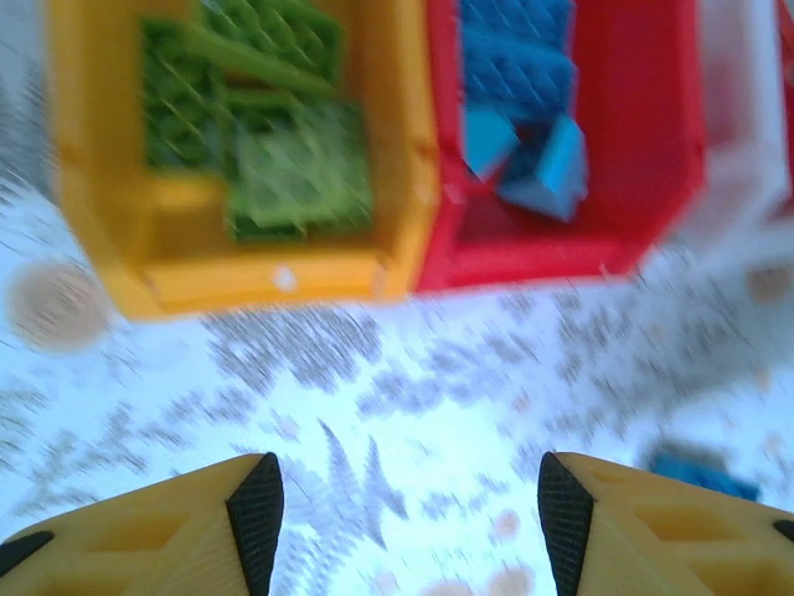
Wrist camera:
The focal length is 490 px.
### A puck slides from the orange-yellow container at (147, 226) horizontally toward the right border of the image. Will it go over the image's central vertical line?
yes

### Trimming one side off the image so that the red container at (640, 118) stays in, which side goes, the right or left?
left

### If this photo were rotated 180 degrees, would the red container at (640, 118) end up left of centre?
yes

